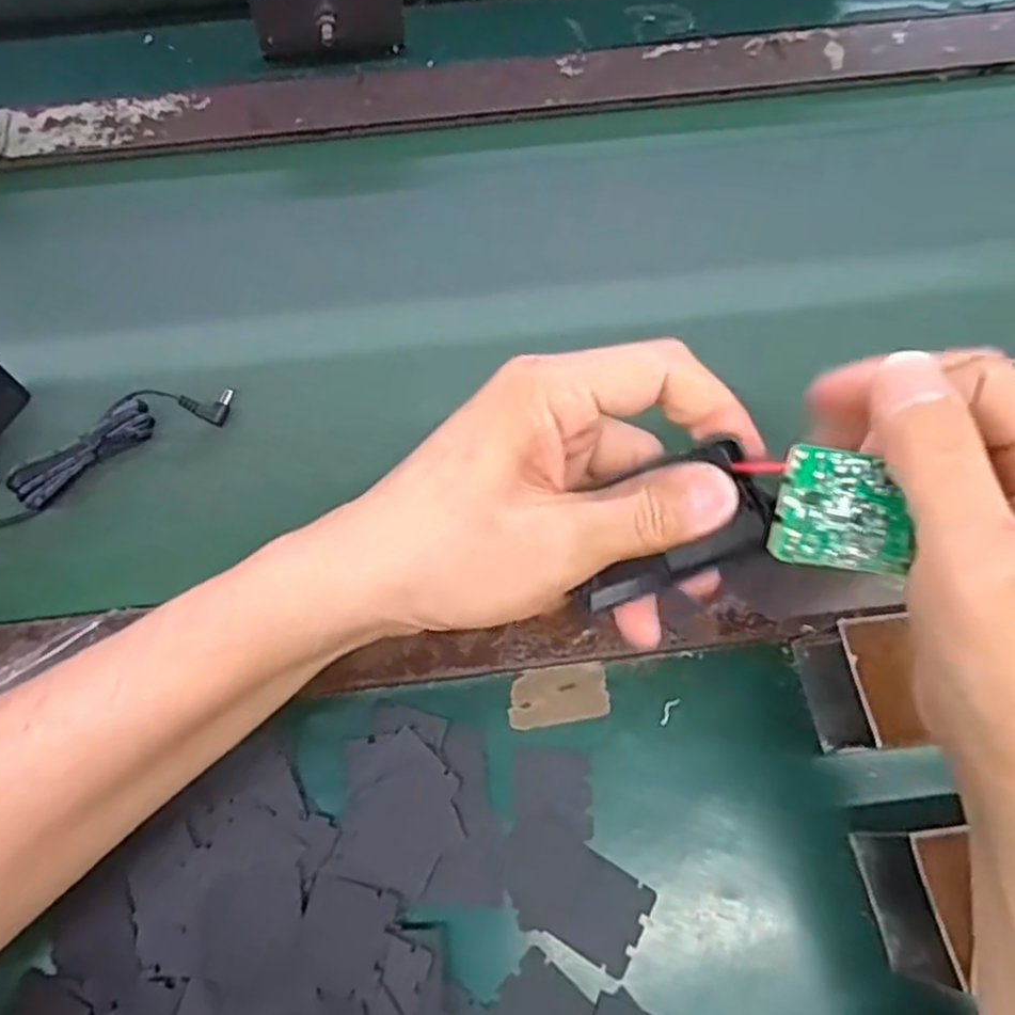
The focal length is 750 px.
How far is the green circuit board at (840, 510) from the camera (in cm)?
23.6
